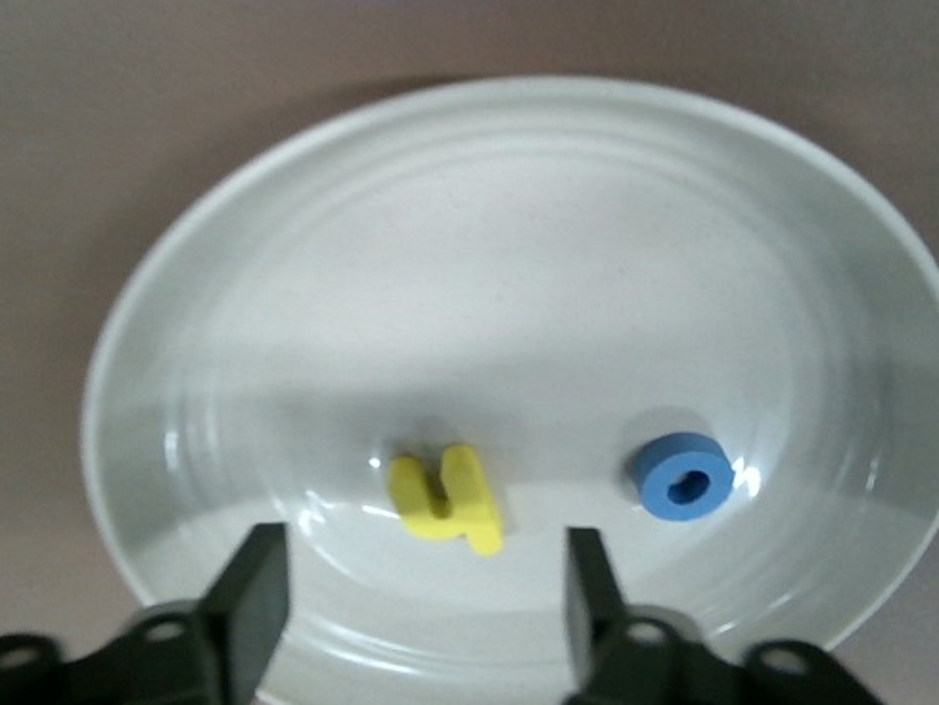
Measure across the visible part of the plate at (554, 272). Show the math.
Physical size ≈ 18.7 cm
Opposite edges: (106, 540), (935, 264)
Apparent size = √((935 - 106)² + (540 - 264)²) = 874 px
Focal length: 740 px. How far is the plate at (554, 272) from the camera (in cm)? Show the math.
Depth = focal length × physical size / apparent size = 740 × 18.7 / 874 = 15.8 cm
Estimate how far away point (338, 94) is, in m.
0.149
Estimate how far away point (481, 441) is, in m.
0.189
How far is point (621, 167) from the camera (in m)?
0.151
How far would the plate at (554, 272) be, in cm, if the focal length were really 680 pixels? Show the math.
Depth = focal length × physical size / apparent size = 680 × 18.7 / 874 = 14.5 cm
